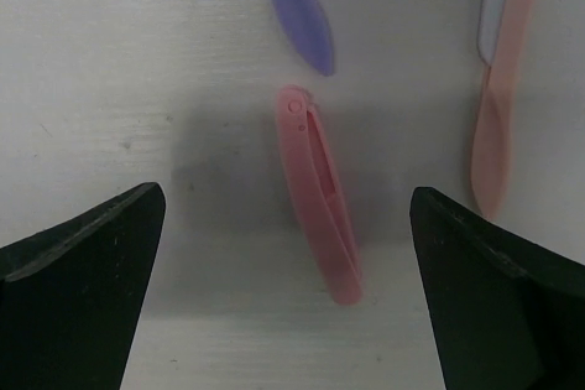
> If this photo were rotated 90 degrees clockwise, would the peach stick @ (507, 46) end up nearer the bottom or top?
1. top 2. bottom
2. bottom
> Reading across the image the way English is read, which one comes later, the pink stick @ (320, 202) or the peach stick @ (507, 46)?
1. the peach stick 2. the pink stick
1. the peach stick
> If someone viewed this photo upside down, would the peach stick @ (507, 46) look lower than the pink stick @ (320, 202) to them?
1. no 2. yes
2. yes
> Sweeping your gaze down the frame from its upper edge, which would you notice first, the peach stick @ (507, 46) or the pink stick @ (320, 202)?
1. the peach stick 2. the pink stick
1. the peach stick
